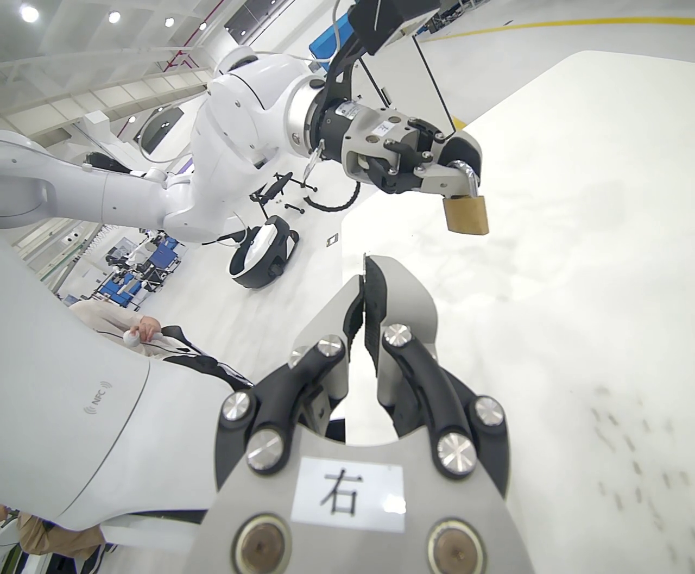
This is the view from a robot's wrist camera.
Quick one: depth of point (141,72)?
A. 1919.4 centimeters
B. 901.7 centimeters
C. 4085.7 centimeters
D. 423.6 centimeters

D. 423.6 centimeters

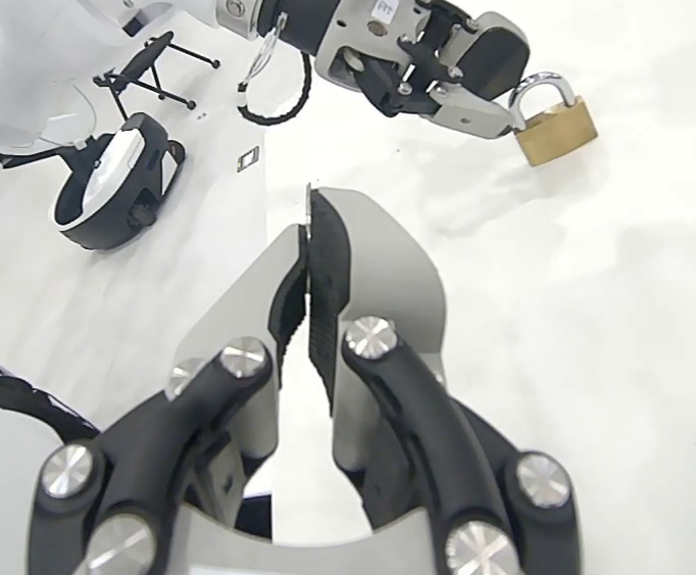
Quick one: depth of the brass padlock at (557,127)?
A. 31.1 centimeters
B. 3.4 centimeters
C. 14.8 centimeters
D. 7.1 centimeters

A. 31.1 centimeters

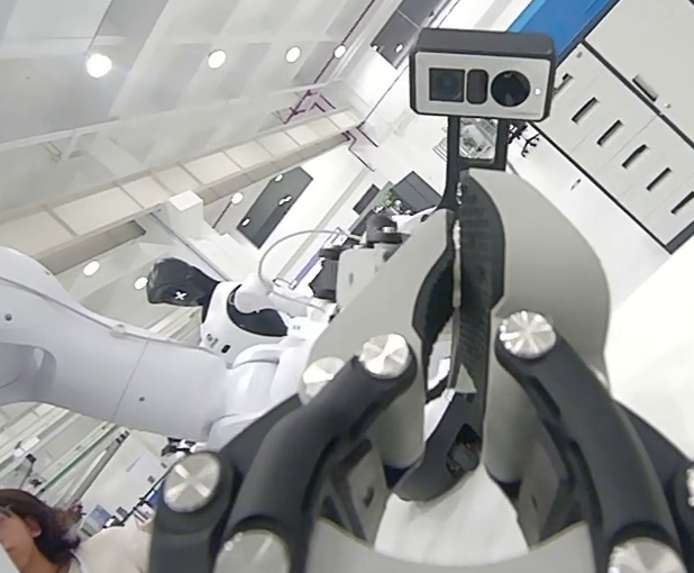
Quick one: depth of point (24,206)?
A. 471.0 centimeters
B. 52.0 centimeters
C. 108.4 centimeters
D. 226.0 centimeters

A. 471.0 centimeters

